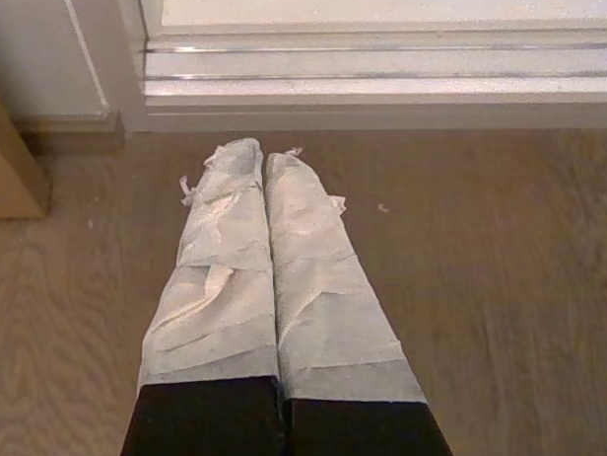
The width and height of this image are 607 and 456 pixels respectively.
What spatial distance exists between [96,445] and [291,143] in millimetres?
421

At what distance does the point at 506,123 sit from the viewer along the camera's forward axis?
0.863m

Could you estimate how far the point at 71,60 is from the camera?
654 mm

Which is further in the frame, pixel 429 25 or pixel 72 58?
pixel 429 25

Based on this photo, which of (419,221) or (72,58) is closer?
(72,58)

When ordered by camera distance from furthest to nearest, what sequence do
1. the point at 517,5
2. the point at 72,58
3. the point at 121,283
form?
the point at 517,5 → the point at 121,283 → the point at 72,58

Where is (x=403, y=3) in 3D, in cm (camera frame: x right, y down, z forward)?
(12.5, -28.8, 83.6)

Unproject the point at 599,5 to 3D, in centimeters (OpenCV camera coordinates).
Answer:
(36.7, -28.2, 85.9)

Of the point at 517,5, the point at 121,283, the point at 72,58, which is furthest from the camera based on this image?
the point at 517,5

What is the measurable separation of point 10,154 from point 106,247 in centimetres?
18.2

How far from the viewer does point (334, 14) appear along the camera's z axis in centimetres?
82.1

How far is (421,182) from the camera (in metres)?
0.828

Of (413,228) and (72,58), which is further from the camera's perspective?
(413,228)

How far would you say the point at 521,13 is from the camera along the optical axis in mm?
846

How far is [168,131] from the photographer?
0.825m

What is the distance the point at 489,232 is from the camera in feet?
2.659

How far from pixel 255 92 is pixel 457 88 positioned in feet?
0.800

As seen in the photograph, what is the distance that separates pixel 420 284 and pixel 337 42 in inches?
12.36

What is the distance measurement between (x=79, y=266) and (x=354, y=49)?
1.425 ft

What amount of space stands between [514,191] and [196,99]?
0.407 metres

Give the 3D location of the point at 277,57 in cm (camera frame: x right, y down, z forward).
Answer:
(-3.4, -21.4, 79.9)

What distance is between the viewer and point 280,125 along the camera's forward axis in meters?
0.832

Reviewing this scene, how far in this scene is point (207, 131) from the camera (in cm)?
83.0
